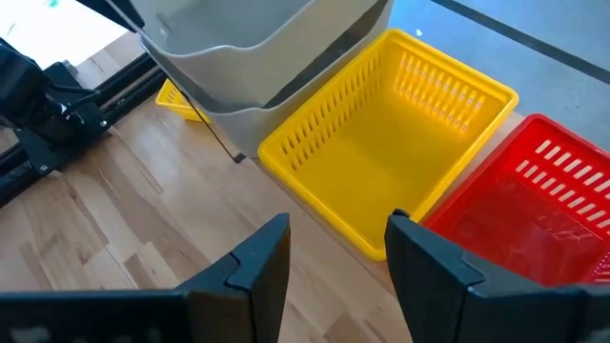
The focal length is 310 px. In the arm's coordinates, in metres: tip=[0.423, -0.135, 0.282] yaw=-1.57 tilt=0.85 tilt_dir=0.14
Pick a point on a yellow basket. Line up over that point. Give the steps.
Yellow basket: pixel (374, 147)
Spot straight below the gripper: (356, 301)
Error right in the image ≈ 0.025 m
Error up in the image ≈ 0.117 m
Image right, in the arm's axes = (cos(yaw), sin(yaw)) = (cos(-1.57), sin(-1.57)) = (0.001, -1.000)
Image up, in the arm's axes = (-sin(yaw), cos(yaw)) = (1.000, 0.001)
Move = error right × image right + error up × image up = 0.025 × (0.001, -1.000) + 0.117 × (1.000, 0.001) = (0.117, -0.025) m
Goal = tip + move = (0.423, -0.135) + (0.117, -0.025) = (0.540, -0.160) m
Length of the move = √(0.117² + (-0.025)²) = 0.120 m
Already lined up (within 0.02 m)? 0.120 ≥ 0.02, so no
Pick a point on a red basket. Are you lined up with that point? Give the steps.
Red basket: pixel (524, 214)
Spot straight below the gripper: (356, 301)
Error right in the image ≈ 0.140 m
Error up in the image ≈ 0.051 m
Image right, in the arm's axes = (cos(yaw), sin(yaw)) = (cos(-1.57), sin(-1.57)) = (0.001, -1.000)
Image up, in the arm's axes = (-sin(yaw), cos(yaw)) = (1.000, 0.001)
Move = error right × image right + error up × image up = 0.140 × (0.001, -1.000) + 0.051 × (1.000, 0.001) = (0.051, -0.140) m
Goal = tip + move = (0.423, -0.135) + (0.051, -0.140) = (0.474, -0.275) m
Length of the move = √(0.051² + (-0.140)²) = 0.149 m
Lined up (within 0.02 m)? 0.149 ≥ 0.02, so no
